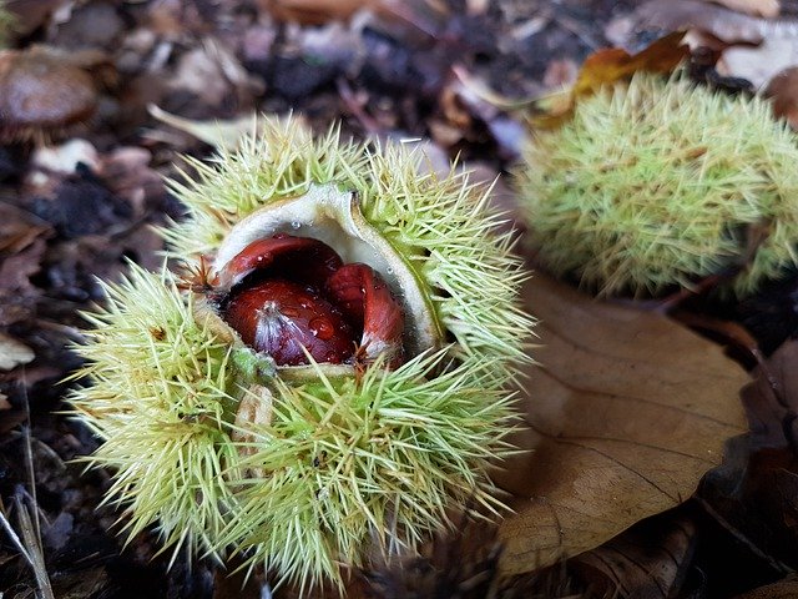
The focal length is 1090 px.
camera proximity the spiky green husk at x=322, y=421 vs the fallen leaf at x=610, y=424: the spiky green husk
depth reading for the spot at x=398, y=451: 16.4 centimetres
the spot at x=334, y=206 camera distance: 18.0 centimetres
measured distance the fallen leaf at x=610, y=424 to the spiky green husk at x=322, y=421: 6.2 centimetres
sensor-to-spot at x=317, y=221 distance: 18.5 centimetres
